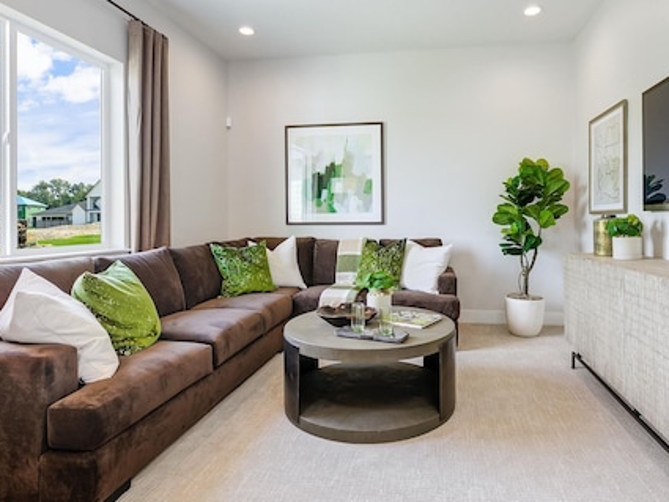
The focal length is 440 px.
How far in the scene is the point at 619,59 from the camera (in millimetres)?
3085

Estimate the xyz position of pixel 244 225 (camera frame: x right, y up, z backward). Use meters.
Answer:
(-1.01, 0.31, -5.22)

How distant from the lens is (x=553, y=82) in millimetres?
4284

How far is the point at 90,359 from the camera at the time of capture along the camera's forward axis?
204 cm

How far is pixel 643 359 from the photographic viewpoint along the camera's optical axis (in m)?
2.03

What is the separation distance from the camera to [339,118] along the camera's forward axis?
4809mm

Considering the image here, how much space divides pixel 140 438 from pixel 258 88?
4010mm

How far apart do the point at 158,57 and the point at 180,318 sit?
7.09ft

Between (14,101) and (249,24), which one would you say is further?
(249,24)

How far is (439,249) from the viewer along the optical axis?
13.5 ft

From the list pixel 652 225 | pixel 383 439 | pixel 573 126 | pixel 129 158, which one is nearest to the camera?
pixel 383 439

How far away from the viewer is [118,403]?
6.12 ft

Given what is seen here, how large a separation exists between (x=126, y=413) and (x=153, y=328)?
2.44 feet

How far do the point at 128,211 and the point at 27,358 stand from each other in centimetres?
201

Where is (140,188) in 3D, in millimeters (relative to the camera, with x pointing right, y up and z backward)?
(-1487, 501, -3560)

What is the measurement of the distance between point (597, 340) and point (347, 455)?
65.4 inches

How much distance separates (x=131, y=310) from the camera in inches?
97.5

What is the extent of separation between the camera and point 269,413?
2.65 m

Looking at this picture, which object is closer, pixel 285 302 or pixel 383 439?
pixel 383 439

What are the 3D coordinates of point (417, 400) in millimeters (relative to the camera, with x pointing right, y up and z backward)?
(483, -840, -2540)

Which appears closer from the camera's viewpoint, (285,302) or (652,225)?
(652,225)

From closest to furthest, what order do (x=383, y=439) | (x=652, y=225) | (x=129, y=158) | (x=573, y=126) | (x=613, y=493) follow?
(x=613, y=493)
(x=383, y=439)
(x=652, y=225)
(x=129, y=158)
(x=573, y=126)

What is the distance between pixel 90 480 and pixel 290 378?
0.99 meters
